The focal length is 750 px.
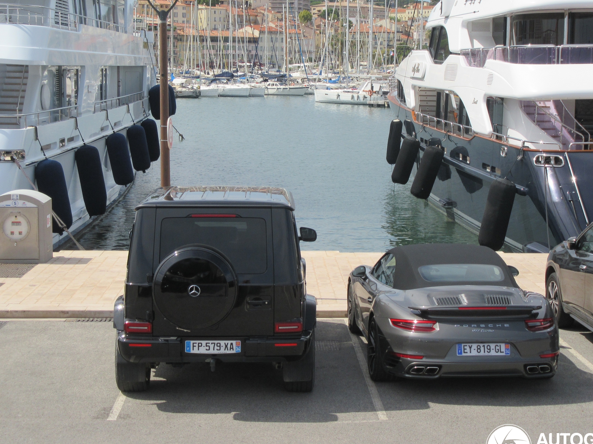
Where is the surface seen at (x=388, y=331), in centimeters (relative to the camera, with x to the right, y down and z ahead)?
(82, 98, 666)

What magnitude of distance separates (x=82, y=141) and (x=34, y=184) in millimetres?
3540

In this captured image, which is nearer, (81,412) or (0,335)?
(81,412)

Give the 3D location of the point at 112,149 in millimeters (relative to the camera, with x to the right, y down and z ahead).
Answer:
(-4863, -1917, 19746)

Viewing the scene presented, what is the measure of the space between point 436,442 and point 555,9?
1305 centimetres

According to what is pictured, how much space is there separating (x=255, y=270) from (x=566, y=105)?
1263 cm

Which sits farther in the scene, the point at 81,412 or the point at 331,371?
the point at 331,371

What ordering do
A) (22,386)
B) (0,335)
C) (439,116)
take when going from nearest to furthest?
1. (22,386)
2. (0,335)
3. (439,116)

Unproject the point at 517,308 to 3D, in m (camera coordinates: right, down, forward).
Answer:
(1.90, 0.75, 6.43)

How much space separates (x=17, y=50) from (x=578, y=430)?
12.4m

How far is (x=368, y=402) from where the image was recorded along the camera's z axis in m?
6.61

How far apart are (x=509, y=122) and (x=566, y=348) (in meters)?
9.41

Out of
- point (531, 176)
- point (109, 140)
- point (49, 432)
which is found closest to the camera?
point (49, 432)

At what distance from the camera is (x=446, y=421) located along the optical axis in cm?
613

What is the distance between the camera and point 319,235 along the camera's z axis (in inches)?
814

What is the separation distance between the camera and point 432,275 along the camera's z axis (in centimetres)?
708

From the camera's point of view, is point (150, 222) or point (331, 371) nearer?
point (150, 222)

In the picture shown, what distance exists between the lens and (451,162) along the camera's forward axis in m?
19.9

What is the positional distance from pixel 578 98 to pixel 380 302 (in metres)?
10.3

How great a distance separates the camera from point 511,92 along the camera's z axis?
1559 cm

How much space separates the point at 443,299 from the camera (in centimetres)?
654

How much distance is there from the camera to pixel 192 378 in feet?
23.4

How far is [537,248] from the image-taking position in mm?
14616
